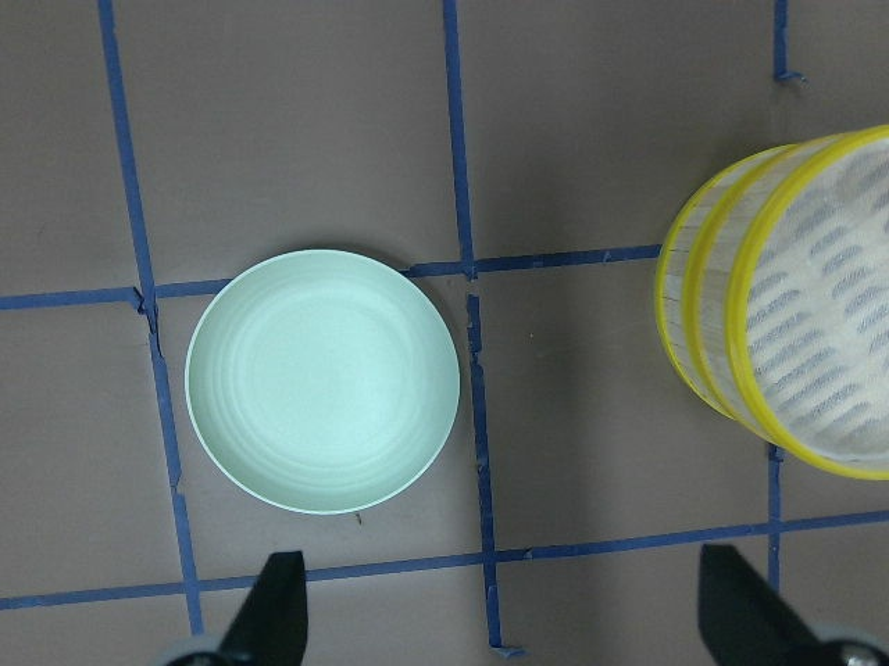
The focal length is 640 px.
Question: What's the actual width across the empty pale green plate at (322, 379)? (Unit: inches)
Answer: 8.0 in

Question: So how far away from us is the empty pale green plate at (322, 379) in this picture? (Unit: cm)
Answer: 49.4 cm

